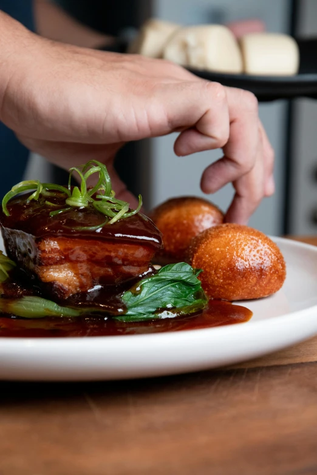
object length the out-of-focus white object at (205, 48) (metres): 0.070
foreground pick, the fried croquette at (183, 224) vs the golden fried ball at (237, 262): golden fried ball
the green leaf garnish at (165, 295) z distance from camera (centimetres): 45.1
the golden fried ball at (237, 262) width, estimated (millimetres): 44
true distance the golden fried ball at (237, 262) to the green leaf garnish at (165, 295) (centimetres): 5.7
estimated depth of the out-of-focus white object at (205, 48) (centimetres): 77.4
